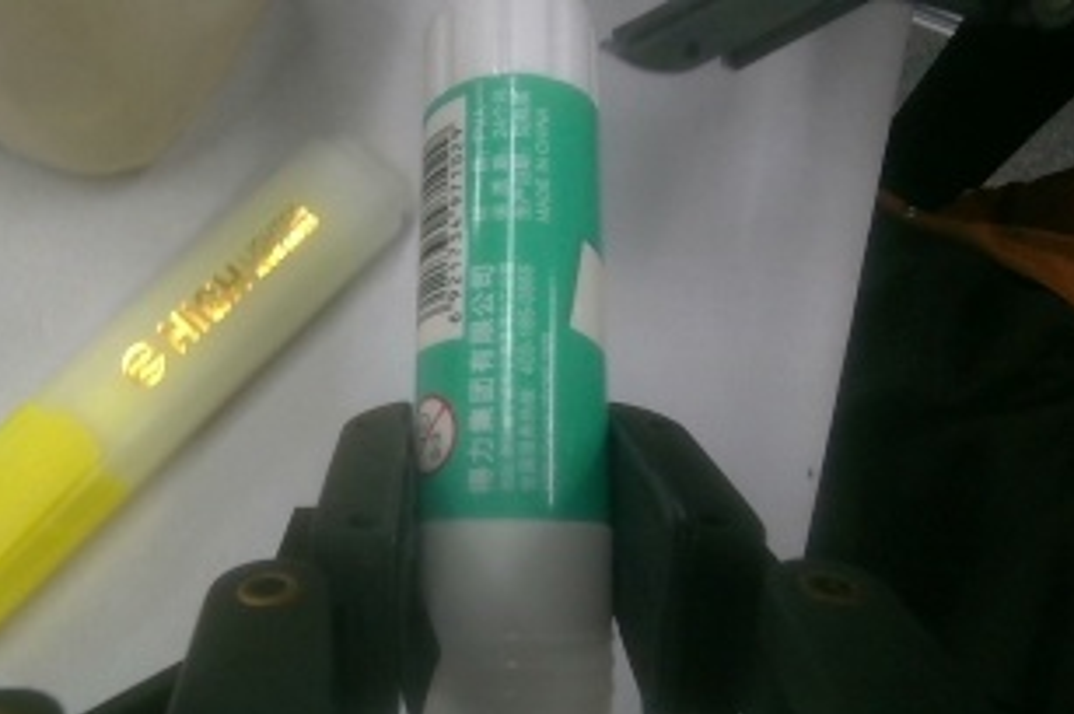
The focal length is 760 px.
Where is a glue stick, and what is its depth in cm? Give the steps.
Position in the image: (512, 404)
Edges: (417, 377), (602, 375)
Size in the image = √((602 − 417)² + (377 − 375)²) = 185 px
True size ≈ 2.0 cm
Distance = focal length × true size / size in the image = 760 × 2.0 / 185 = 8.2 cm
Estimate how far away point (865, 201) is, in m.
0.190
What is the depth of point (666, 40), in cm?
12.5
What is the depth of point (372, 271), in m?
0.166
